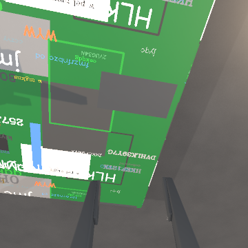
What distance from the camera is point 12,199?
10.31 inches

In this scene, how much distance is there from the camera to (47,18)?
0.461 ft

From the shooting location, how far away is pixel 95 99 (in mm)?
171

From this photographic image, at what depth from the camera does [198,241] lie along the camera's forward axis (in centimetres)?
30.7

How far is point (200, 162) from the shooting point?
22.4 centimetres

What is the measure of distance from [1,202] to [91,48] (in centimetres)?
20.4

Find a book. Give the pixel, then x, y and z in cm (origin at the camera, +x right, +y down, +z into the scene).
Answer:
(80, 70), at (-2.7, -3.3, 15.8)

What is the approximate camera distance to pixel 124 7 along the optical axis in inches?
5.35

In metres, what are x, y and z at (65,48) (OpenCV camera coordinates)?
(-0.035, -0.045, 0.150)

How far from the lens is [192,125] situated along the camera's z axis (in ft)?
0.66

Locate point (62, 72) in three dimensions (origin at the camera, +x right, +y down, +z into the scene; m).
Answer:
(-0.039, -0.033, 0.159)

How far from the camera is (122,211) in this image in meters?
0.27
